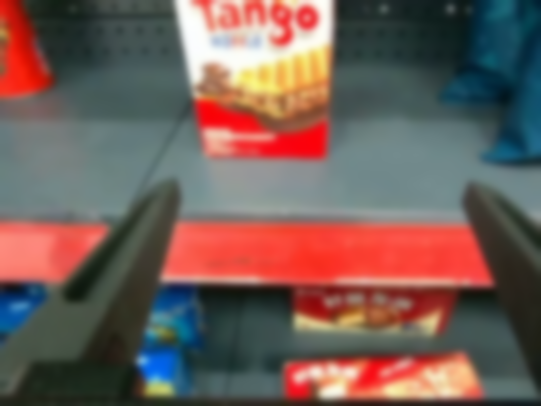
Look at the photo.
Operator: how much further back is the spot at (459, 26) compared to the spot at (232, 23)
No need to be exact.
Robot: 0.19 m
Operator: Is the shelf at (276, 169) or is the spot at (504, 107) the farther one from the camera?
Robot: the spot at (504, 107)
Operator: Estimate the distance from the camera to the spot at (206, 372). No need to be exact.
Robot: 0.58 m
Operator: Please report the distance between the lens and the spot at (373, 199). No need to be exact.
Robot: 0.25 m
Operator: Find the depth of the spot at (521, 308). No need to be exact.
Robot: 0.09 m
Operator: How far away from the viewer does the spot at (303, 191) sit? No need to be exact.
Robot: 0.26 m
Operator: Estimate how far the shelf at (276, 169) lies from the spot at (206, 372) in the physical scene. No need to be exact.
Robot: 0.43 m
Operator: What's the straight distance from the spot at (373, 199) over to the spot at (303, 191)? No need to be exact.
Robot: 0.05 m
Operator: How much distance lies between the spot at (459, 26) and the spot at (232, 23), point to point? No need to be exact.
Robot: 0.32 m
